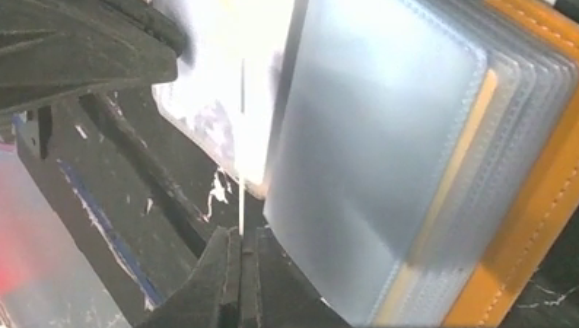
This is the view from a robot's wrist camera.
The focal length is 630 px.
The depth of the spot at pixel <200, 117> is 218 mm.
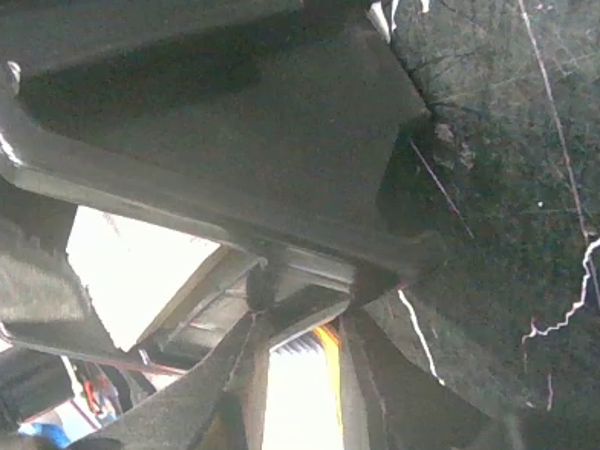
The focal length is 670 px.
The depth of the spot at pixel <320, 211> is 109 mm.
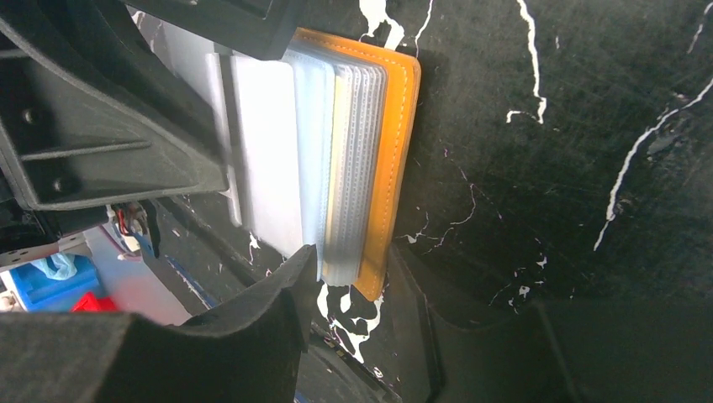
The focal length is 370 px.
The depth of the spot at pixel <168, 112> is 170 mm.
